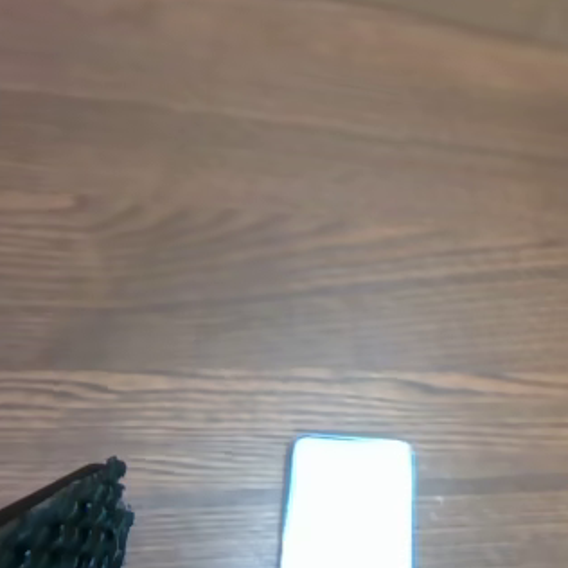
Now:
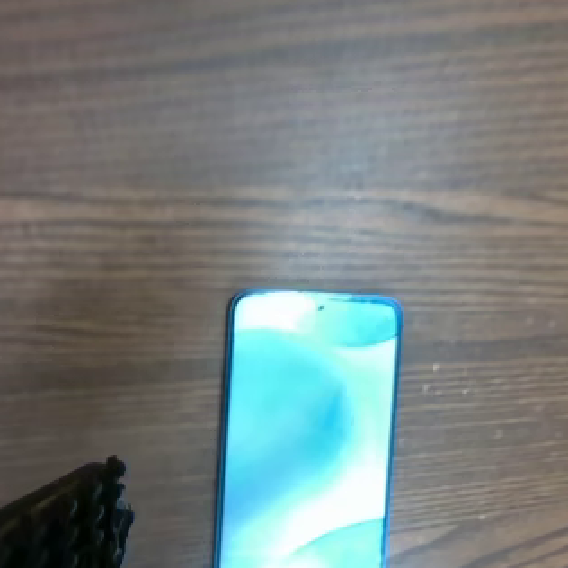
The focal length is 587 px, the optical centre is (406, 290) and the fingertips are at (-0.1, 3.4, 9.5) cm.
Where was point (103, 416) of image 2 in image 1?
[194, 530]
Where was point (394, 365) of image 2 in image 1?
[410, 492]
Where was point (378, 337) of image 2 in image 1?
[397, 469]
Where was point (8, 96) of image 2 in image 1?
[159, 315]
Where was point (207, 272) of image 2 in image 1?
[275, 425]
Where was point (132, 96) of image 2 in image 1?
[234, 315]
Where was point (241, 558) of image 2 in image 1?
out of view
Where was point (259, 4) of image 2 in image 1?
[312, 264]
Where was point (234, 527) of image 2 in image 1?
out of view
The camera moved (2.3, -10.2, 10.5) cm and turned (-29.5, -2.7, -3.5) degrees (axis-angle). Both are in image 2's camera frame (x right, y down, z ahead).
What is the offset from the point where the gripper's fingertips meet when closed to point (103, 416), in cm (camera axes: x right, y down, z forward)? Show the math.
Match in image 1: (194, 530)
Lens distortion: small
Corrected for the turn = (194, 530) rotated by (29.5, 2.7, 3.5) degrees = (233, 203)
Parallax in y = 203 - 416 = -213 px
Pixels from centre = 203 - 290 = -87 px
Depth = (focal length * move down - pixels from centre * move ahead) / parallax = (587 * (-10.2) - (-87) * 10.5) / (-213) = (-5987.4 - (-913.5)) / (-213) = -5073.9 / (-213) = 23.8 cm
Right of the camera = (x - centre x) * depth / focal length = (103 - 406) * 23.8 / 587 = -12.3 cm
Down from the camera = (y - centre y) * depth / focal length = (416 - 290) * 23.8 / 587 = 5.1 cm
From the fingertips = (right, down, depth) - fingertips = (-12.3, 5.1, 23.8) - (-0.1, 3.4, 9.5) = (-12.2, 1.7, 14.3) cm
Between the fingers? no
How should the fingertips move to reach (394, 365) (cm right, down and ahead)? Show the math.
Match in image 1: (410, 492)
Lens distortion: small
Corrected for the turn = (410, 492) rotated by (29.5, 2.7, 3.5) degrees = (435, 182)
Parallax in y = 182 - 365 = -183 px
Pixels from centre = 182 - 290 = -108 px
Depth = (focal length * move down - pixels from centre * move ahead) / parallax = (587 * (-10.2) - (-108) * 10.5) / (-183) = (-5987.4 - (-1134)) / (-183) = -4853.4 / (-183) = 26.5 cm
Right of the camera = (x - centre x) * depth / focal length = (394 - 406) * 26.5 / 587 = -0.5 cm
Down from the camera = (y - centre y) * depth / focal length = (365 - 290) * 26.5 / 587 = 3.4 cm
From the fingertips = (right, down, depth) - fingertips = (-0.5, 3.4, 26.5) - (-0.1, 3.4, 9.5) = (-0.4, 0.0, 17.0) cm
Between the fingers? no
